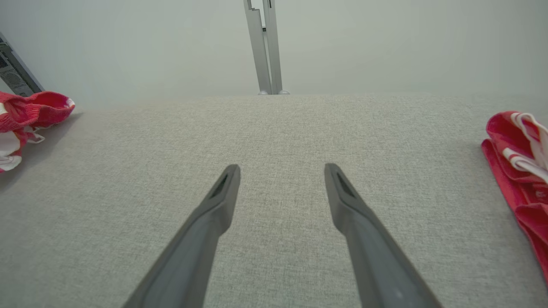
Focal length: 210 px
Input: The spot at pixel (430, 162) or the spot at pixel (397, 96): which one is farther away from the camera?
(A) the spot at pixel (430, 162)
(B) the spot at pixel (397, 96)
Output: (B)
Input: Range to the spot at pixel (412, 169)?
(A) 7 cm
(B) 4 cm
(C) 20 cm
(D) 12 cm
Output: (C)
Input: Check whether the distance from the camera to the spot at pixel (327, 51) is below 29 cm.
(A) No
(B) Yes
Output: (A)
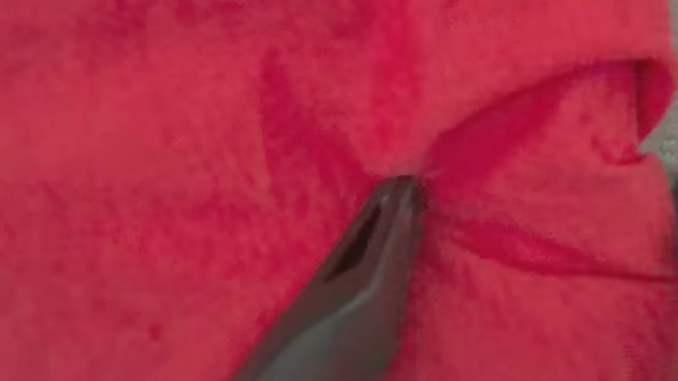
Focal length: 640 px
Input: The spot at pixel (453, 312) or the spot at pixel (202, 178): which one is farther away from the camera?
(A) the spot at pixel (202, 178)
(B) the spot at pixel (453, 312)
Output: (A)
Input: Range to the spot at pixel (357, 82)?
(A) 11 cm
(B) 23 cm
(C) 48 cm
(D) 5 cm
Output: (A)
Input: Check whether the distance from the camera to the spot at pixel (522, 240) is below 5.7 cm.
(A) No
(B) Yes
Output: (A)
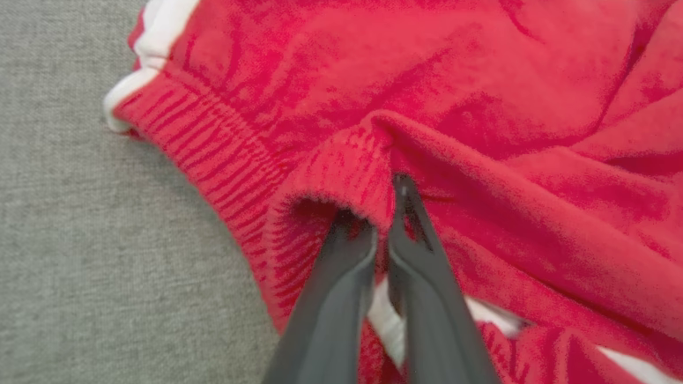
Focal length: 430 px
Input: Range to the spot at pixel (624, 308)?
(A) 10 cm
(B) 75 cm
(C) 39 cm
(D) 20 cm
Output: (A)
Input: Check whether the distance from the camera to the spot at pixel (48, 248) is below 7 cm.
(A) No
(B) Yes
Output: (A)
